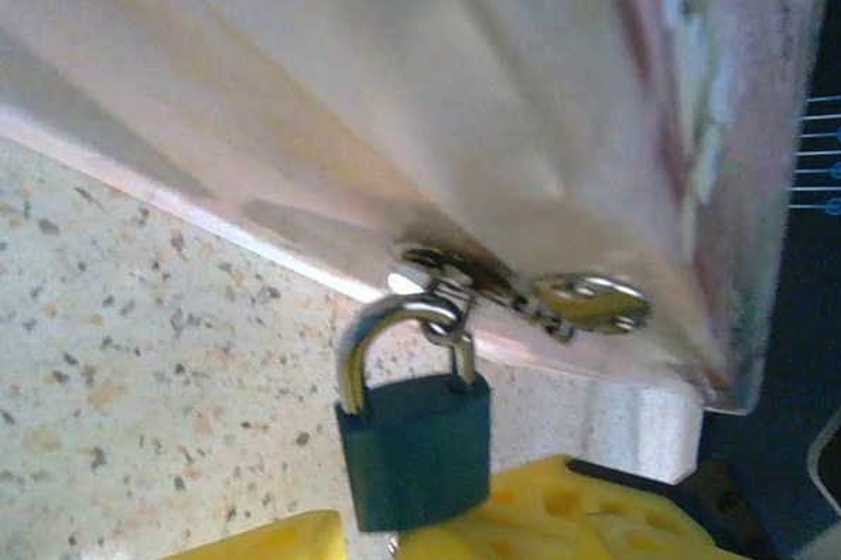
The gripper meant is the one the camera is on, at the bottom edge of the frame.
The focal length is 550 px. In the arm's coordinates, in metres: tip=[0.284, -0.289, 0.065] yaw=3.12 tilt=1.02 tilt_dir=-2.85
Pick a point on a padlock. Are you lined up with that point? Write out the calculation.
Padlock: pixel (413, 456)
Spot straight below the gripper: (436, 532)
Error right in the picture ≈ -0.007 m
Error up in the picture ≈ 0.017 m
Picture right, in the arm's axes = (cos(yaw), sin(yaw)) = (cos(3.12), sin(3.12)) = (-1.000, 0.022)
Picture up, in the arm's axes = (-sin(yaw), cos(yaw)) = (-0.022, -1.000)
Move = error right × picture right + error up × picture up = -0.007 × (-1.000, 0.022) + 0.017 × (-0.022, -1.000) = (0.007, -0.017) m
Target = tip + move = (0.284, -0.289) + (0.007, -0.017) = (0.291, -0.306) m
Length of the move = √(0.007² + (-0.017)²) = 0.018 m
Lined up (within 0.02 m)? 0.018 < 0.02, so yes
